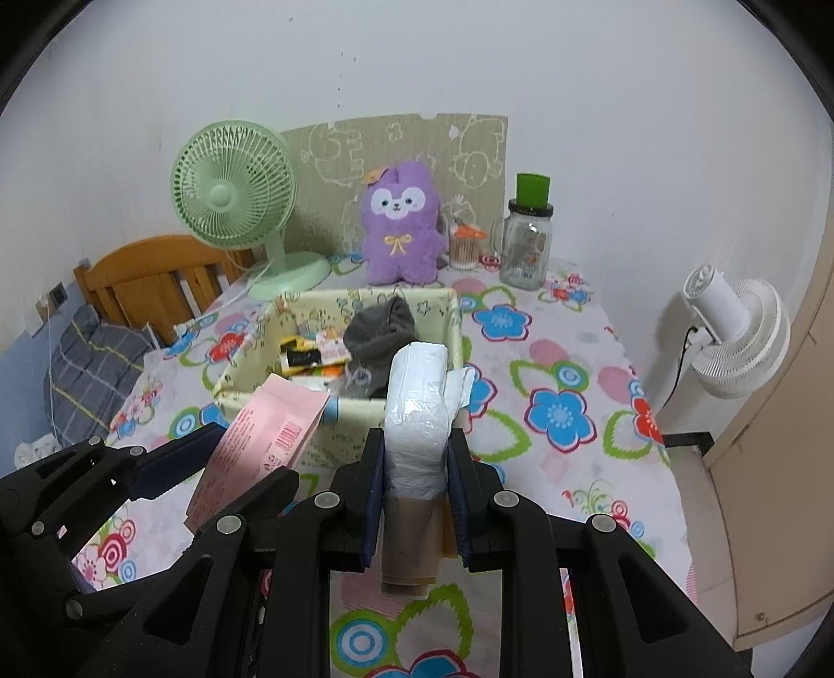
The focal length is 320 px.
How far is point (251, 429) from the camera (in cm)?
13.1
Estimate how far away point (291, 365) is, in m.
0.30
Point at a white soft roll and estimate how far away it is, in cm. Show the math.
Position in the image: (424, 401)
Edge pixels: (385, 415), (451, 425)
Apparent size = √((451 - 385)² + (425 - 415)²) = 67 px
True size ≈ 2.4 cm
Depth = focal length × true size / apparent size = 320 × 2.4 / 67 = 11.5 cm
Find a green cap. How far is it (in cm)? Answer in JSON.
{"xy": [531, 186], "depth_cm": 40.3}
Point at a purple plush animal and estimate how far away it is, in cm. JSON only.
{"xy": [404, 243], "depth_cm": 49.2}
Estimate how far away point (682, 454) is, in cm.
95.8
